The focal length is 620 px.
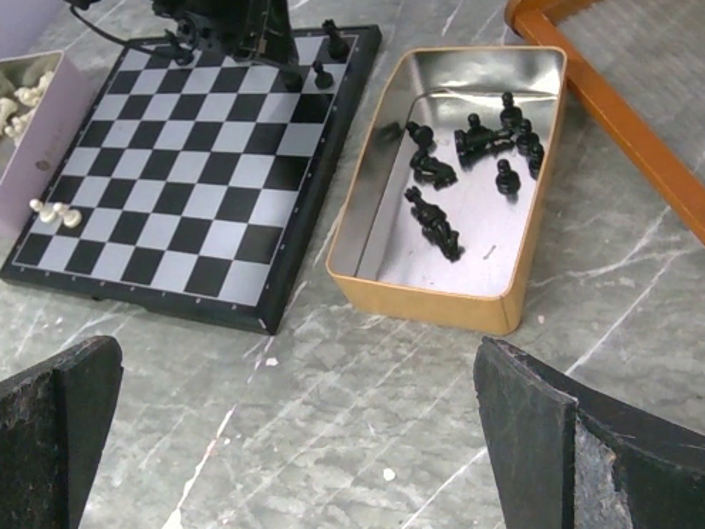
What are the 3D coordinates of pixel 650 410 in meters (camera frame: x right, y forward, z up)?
(0.161, 0.340, -0.079)

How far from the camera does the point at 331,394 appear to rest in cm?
39.8

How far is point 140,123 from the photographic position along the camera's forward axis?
56.5cm

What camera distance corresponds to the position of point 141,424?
1.410ft

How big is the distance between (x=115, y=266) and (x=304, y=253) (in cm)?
15.8

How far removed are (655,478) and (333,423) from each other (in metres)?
0.33

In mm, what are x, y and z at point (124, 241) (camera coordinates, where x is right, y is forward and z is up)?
(-188, 498, 19)

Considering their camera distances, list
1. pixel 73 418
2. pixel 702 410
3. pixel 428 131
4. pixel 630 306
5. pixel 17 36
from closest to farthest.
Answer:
pixel 73 418, pixel 702 410, pixel 630 306, pixel 428 131, pixel 17 36

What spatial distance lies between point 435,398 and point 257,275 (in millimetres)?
153

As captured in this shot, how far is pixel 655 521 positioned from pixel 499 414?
6.0 centimetres

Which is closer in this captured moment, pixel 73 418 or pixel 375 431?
pixel 73 418

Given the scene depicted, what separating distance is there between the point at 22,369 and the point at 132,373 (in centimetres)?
11.2

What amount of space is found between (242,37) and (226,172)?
0.384 ft

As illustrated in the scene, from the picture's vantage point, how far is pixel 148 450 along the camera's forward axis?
1.372 ft

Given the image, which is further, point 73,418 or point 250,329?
point 250,329

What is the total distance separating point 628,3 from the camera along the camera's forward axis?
478 millimetres

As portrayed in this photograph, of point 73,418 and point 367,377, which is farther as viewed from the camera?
point 367,377

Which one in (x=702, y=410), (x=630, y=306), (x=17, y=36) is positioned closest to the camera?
(x=702, y=410)

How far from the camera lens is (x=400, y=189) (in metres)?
0.46

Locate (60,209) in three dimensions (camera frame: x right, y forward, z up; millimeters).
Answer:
(-256, 525, 48)

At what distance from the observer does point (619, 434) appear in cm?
8.6

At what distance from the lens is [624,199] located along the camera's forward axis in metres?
0.40

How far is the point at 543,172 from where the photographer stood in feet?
1.22
